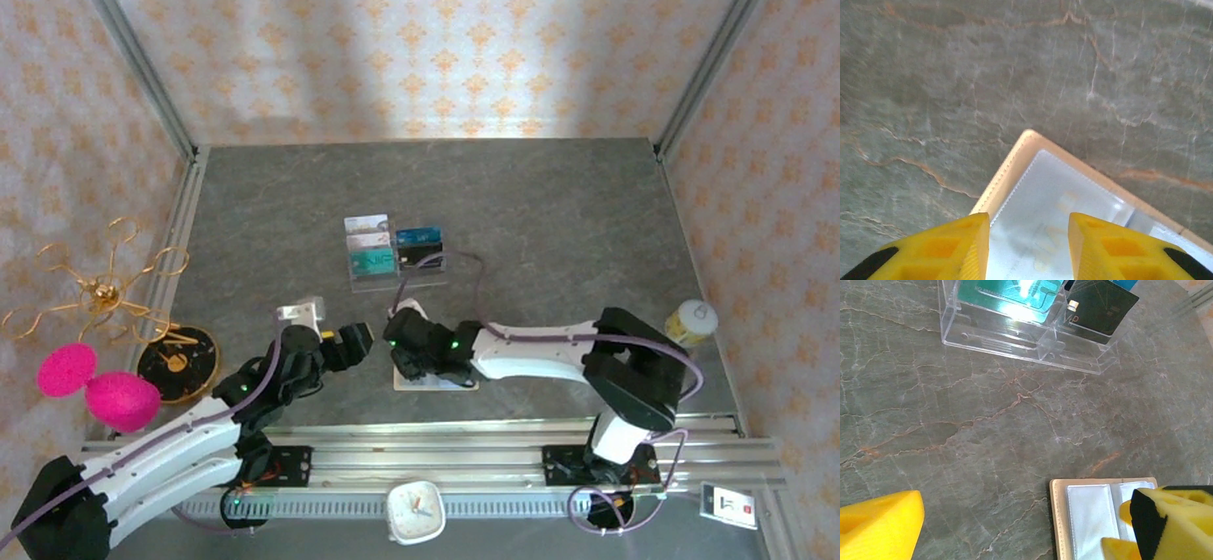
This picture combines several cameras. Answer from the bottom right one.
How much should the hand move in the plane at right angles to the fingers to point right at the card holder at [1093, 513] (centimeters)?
6.0cm to the right, 10.0cm down.
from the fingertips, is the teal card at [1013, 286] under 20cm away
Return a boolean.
True
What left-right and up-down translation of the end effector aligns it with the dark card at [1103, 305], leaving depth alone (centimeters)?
7.8cm to the right, 6.1cm up.
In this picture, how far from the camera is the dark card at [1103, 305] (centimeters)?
24.7cm.
